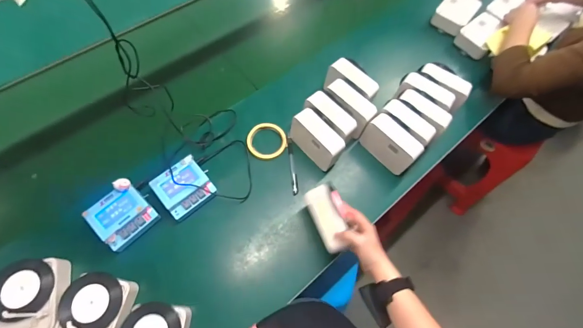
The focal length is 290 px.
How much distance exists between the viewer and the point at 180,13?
878mm

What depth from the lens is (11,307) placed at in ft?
1.623

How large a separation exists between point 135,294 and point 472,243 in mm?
1469

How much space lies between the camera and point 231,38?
2.885ft

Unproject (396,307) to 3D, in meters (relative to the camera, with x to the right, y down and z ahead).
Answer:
(0.161, 0.221, 0.445)

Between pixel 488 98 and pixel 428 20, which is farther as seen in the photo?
pixel 428 20

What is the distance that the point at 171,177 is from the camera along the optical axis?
0.611m

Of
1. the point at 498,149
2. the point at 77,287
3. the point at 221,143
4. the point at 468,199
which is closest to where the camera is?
the point at 77,287

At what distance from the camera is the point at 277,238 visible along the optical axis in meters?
0.623

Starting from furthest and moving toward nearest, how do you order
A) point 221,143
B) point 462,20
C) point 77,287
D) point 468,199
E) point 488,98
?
point 468,199 > point 462,20 > point 488,98 > point 221,143 > point 77,287

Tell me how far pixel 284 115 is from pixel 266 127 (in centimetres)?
5.6

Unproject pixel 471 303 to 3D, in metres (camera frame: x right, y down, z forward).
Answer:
(0.873, 0.675, 1.405)

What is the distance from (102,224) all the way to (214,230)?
213 mm

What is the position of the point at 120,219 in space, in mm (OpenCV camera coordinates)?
(-335, 110, 570)

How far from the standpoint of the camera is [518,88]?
70.9 centimetres

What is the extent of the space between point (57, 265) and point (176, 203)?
0.232 meters

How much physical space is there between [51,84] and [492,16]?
1233mm

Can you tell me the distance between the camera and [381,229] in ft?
3.190

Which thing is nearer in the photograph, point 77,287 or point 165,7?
point 77,287

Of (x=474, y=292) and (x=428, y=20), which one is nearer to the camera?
(x=428, y=20)

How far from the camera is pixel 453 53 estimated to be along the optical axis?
0.889 m

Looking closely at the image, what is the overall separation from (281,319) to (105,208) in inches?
16.04

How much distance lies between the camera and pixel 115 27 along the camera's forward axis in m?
0.834
